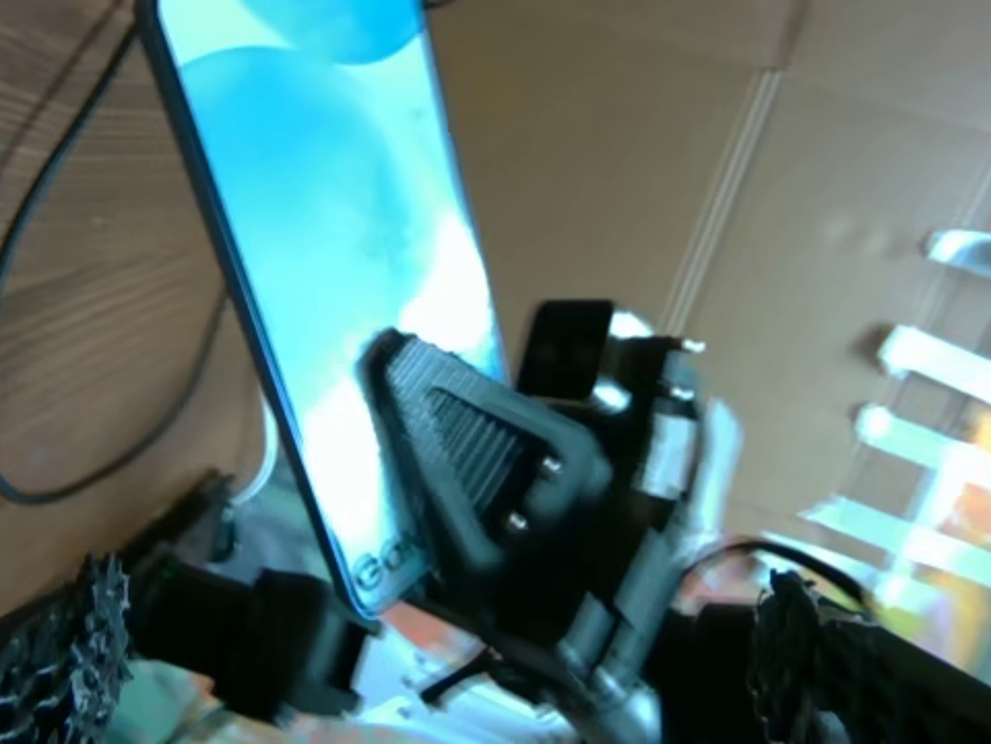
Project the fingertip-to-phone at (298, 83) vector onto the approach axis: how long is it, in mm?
95 mm.
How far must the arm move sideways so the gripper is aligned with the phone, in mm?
34 mm left.
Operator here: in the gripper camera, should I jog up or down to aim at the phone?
Up.
